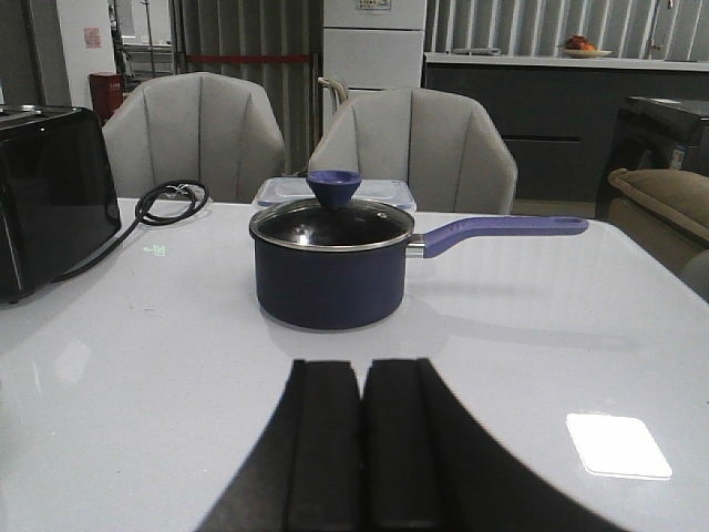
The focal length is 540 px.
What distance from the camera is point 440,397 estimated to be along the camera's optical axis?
4.09 inches

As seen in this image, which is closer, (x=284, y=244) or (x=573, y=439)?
(x=573, y=439)

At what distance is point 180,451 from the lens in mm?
382

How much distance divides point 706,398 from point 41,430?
523 millimetres

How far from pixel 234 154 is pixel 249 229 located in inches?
39.68

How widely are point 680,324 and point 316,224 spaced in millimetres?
397

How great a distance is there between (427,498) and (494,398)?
0.39 metres

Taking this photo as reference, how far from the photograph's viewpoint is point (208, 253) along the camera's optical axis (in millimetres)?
727

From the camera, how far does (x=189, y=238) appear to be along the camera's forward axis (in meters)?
0.78

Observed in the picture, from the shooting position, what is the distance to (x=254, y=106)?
147.7cm

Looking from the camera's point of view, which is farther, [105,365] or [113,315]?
[113,315]

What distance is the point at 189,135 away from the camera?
1.52 m

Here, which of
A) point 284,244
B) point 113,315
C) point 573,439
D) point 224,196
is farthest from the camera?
point 224,196

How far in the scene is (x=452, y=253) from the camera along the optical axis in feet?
2.46

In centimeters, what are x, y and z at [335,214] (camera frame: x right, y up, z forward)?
(-1.7, 4.1, 57.5)

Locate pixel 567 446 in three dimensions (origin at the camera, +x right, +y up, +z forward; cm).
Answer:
(15.7, -13.9, 39.7)

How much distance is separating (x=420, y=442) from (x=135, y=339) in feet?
1.58

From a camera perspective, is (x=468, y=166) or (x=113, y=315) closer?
(x=113, y=315)

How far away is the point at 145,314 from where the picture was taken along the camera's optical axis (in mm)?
567

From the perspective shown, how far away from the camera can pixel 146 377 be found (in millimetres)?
463

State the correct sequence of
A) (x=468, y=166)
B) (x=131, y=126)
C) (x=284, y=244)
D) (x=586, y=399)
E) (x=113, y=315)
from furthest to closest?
1. (x=131, y=126)
2. (x=468, y=166)
3. (x=113, y=315)
4. (x=284, y=244)
5. (x=586, y=399)

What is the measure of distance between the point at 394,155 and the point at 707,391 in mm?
952

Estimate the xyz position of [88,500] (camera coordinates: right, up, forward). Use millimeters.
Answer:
(-163, -153, 341)
